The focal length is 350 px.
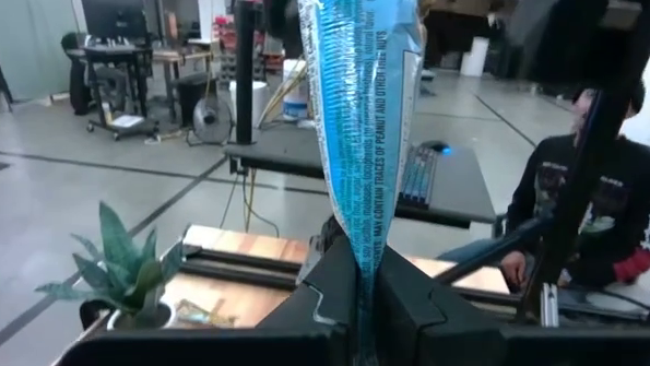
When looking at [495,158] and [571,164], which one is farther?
[495,158]

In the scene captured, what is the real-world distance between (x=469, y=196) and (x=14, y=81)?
5633mm

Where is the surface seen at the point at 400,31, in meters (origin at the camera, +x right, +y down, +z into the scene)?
(0.017, -0.034, 0.080)

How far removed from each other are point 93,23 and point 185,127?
130.3 centimetres

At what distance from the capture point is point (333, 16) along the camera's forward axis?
8.4cm

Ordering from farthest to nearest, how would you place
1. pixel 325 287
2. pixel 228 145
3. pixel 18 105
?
pixel 18 105 > pixel 228 145 > pixel 325 287

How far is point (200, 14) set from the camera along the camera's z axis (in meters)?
4.725

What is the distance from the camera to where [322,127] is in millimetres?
90

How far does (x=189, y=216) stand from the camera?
2.563m

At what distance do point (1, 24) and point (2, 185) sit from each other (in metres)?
2.619

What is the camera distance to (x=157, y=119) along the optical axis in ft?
13.804

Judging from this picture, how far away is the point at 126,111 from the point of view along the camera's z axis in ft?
14.102

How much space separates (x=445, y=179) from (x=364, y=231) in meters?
1.076

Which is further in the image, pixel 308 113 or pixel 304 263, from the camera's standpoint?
pixel 308 113

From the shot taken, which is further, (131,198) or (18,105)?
(18,105)

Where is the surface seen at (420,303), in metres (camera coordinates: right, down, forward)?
(0.018, 0.022, 0.065)

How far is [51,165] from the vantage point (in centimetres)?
323.2

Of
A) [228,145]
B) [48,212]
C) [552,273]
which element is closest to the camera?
[552,273]

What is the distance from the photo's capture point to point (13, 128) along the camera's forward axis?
404.8 cm

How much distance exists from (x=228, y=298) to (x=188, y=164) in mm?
2993

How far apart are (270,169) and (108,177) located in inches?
105.32

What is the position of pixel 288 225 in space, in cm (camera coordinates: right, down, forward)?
(-25.7, 30.3, 251.6)

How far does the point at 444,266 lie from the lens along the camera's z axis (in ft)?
2.620
